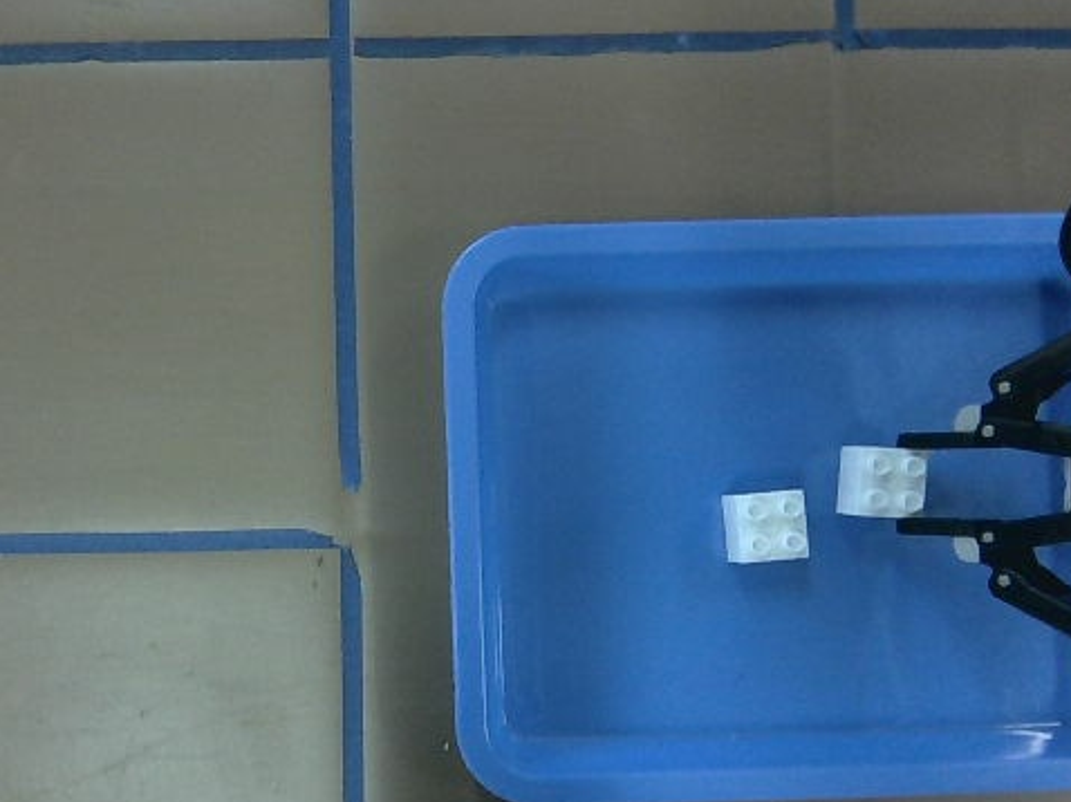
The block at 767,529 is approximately 1.4 inches in width.
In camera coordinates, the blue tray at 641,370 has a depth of 19.7 inches.
